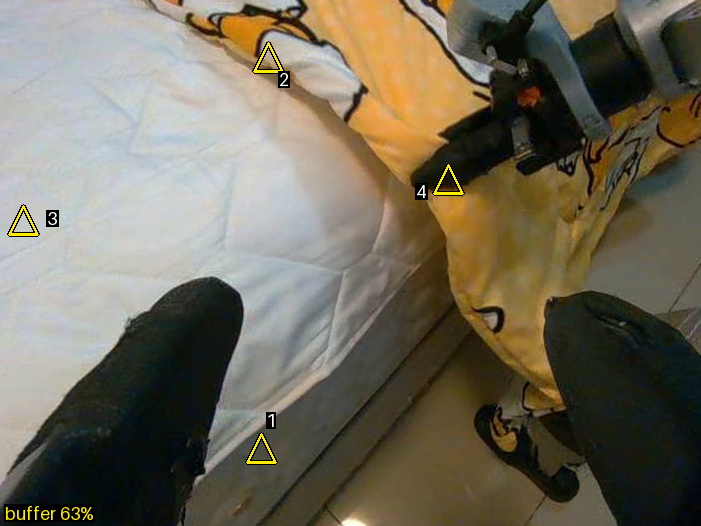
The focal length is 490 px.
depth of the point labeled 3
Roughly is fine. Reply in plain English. The z-distance from the camera to the point labeled 3 is 0.36m.
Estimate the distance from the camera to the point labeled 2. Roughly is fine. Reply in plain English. Seen from the camera, the point labeled 2 lies at a depth of 0.39m.
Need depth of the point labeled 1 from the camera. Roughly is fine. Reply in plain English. In this image, the depth of the point labeled 1 is roughly 0.41m.
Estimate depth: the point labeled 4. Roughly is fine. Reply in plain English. The point labeled 4 sits 0.33m from the camera.
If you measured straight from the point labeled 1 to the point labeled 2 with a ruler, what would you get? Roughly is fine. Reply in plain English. In the real scene, the point labeled 1 and the point labeled 2 are separated by 0.32m, point to point.
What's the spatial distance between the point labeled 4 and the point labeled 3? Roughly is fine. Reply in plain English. Taking depth into account, the point labeled 4 and the point labeled 3 are 0.31m apart.
